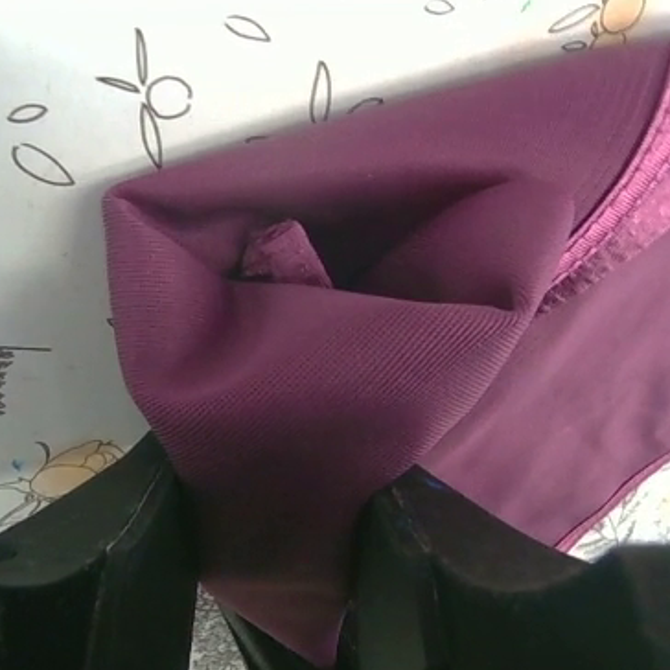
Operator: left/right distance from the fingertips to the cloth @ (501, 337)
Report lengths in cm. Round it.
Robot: 4 cm right.
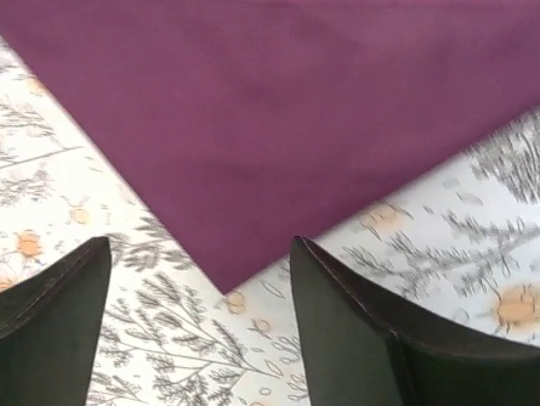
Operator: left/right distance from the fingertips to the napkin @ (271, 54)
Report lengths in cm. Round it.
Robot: 3 cm right.
